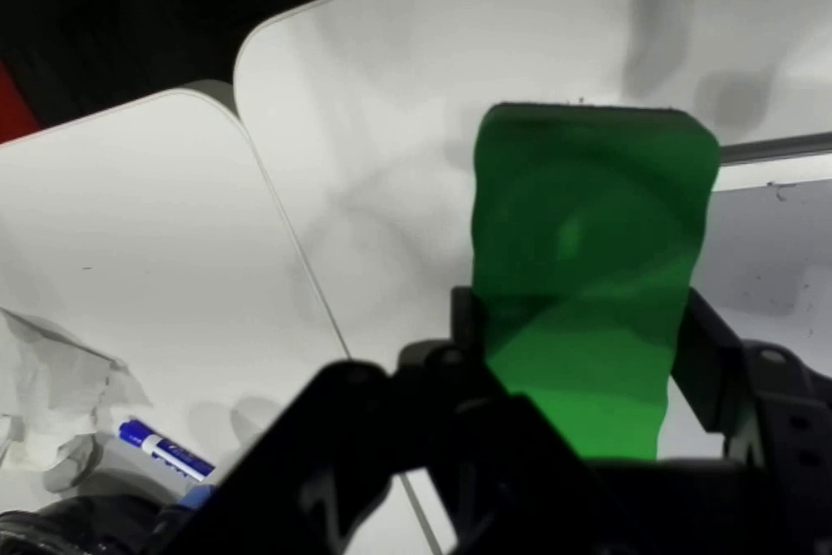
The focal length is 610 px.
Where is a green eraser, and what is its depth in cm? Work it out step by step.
Pixel: (597, 175)
Edges: (473, 277), (688, 286)
Size in the image = sqrt((688 - 473)**2 + (286 - 277)**2) = 215 px
Physical size ~ 5.2 cm
Depth = focal length * physical size / size in the image = 610 * 5.2 / 215 = 14.8 cm
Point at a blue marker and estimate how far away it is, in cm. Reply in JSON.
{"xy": [139, 435], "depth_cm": 55.6}
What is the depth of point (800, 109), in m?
0.26
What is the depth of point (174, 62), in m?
1.29
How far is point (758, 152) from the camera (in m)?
0.27
